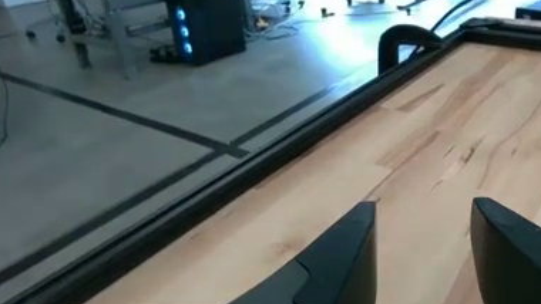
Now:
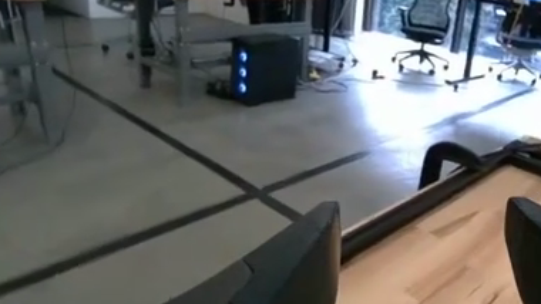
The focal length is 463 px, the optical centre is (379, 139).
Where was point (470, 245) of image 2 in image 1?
[439, 113]
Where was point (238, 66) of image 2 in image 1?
[178, 25]
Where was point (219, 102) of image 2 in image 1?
[168, 68]
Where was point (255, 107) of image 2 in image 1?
[206, 65]
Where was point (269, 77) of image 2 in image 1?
[214, 31]
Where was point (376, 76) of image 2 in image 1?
[326, 13]
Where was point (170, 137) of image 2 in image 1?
[122, 111]
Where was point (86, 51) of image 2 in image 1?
[9, 42]
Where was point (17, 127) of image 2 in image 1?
out of view
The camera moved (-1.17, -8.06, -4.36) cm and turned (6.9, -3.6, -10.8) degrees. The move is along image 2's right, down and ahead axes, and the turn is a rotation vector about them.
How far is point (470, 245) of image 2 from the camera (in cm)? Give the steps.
In image 1: (439, 113)
Lens distortion: small
Without the rotation = (439, 113) rotated by (-6.9, 3.6, 10.8) degrees = (467, 183)
Disparity in y = 183 - 245 = -62 px
Pixels from centre = 183 - 139 = 44 px
Depth = (focal length * move down - pixels from centre * move ahead) / disparity = (463 * (-8.06) - 44 * (-4.36)) / (-62) = (-3731.78 - (-191.84)) / (-62) = -3539.94 / (-62) = 57.1 cm
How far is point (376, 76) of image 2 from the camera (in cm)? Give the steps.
In image 1: (326, 13)
Lens distortion: small
Without the rotation = (326, 13) rotated by (-6.9, 3.6, 10.8) degrees = (375, 67)
Disparity in y = 67 - 76 = -9 px, too small to triangulate
Depth by eye ≈ 463.4 cm
